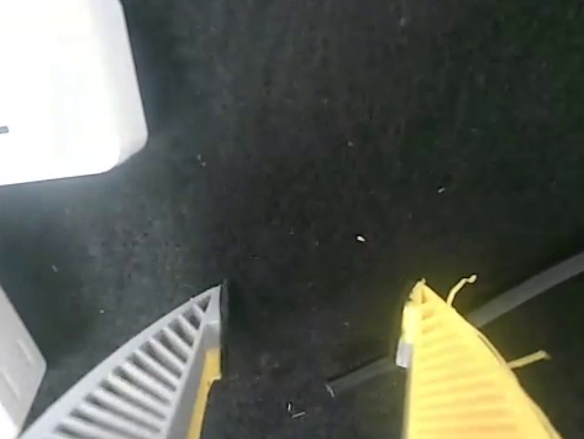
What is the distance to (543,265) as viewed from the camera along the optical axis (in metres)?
0.126

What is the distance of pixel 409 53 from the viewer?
0.112 m

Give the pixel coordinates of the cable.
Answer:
(571,266)

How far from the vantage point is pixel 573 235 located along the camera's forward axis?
124 millimetres

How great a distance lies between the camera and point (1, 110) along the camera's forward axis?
8.9 cm

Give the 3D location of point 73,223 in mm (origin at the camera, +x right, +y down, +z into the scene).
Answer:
(-46, 1, 117)

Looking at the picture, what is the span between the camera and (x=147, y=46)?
0.109 metres

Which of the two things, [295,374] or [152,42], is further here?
[295,374]

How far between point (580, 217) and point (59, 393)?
0.123 meters

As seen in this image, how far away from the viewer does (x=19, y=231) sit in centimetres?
11.7

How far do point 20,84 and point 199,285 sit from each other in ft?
0.178

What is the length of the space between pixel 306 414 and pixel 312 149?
6.3cm

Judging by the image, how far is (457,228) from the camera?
12.2cm

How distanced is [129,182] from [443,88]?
0.067 m

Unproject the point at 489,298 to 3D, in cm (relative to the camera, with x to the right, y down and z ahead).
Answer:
(4.4, 1.8, 12.7)

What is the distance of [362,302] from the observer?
126 millimetres
